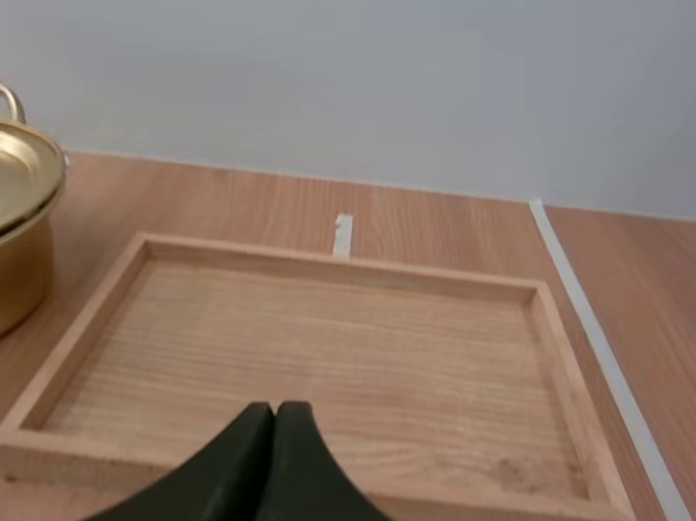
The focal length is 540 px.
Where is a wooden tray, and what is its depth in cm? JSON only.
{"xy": [441, 381], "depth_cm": 28.2}
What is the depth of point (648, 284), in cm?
38.7
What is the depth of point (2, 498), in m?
0.220
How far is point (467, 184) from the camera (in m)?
0.466
